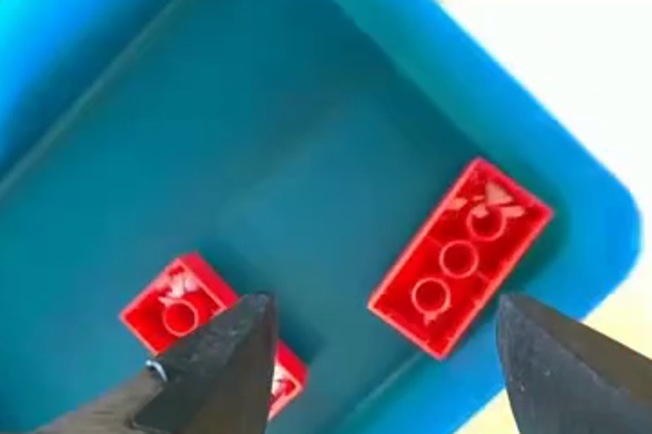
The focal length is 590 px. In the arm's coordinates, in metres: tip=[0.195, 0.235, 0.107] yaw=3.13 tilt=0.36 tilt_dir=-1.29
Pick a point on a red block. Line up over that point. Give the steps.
Red block: pixel (491, 217)
Spot straight below the gripper: (404, 272)
Error right in the image ≈ 0.030 m
Error up in the image ≈ 0.020 m
Image right, in the arm's axes = (cos(yaw), sin(yaw)) = (cos(3.13), sin(3.13)) = (-1.000, 0.012)
Image up, in the arm's axes = (-sin(yaw), cos(yaw)) = (-0.012, -1.000)
Move = error right × image right + error up × image up = 0.030 × (-1.000, 0.012) + 0.020 × (-0.012, -1.000) = (-0.030, -0.020) m
Goal = tip + move = (0.195, 0.235) + (-0.030, -0.020) = (0.165, 0.215) m
Length of the move = √((-0.030)² + (-0.020)²) = 0.036 m
Already lined up (within 0.02 m)? 0.036 ≥ 0.02, so no
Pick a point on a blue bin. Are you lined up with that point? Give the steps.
Blue bin: pixel (213, 93)
Spot straight below the gripper: (404, 272)
Error right in the image ≈ -0.077 m
Error up in the image ≈ 0.069 m
Image right, in the arm's axes = (cos(yaw), sin(yaw)) = (cos(3.13), sin(3.13)) = (-1.000, 0.012)
Image up, in the arm's axes = (-sin(yaw), cos(yaw)) = (-0.012, -1.000)
Move = error right × image right + error up × image up = -0.077 × (-1.000, 0.012) + 0.069 × (-0.012, -1.000) = (0.076, -0.070) m
Goal = tip + move = (0.195, 0.235) + (0.076, -0.070) = (0.271, 0.165) m
Length of the move = √(0.076² + (-0.070)²) = 0.103 m
Lined up (within 0.02 m)? 0.103 ≥ 0.02, so no
